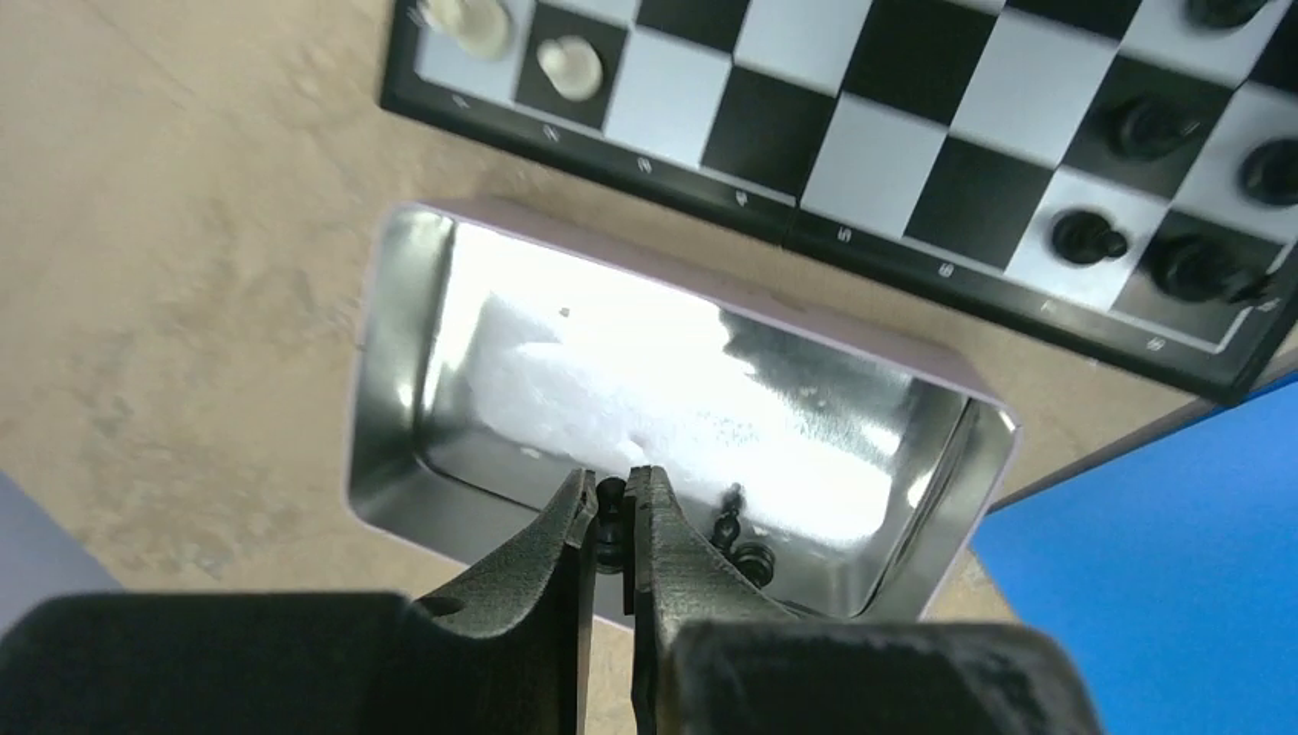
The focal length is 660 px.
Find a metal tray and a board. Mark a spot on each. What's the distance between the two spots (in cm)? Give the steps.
Metal tray: at (560, 352), depth ≈ 24.3 cm
Board: at (880, 130), depth ≈ 18.8 cm
Difference across the image ≈ 11.7 cm
Depth difference = 24.3 - 18.8 = 5.5 cm
Straight-line distance = sqrt(difference across the image^2 + depth difference^2) = sqrt(11.7^2 + 5.5^2) = 12.9 cm
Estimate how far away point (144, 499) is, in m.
0.31
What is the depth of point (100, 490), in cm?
31.6
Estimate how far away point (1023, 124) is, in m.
0.18
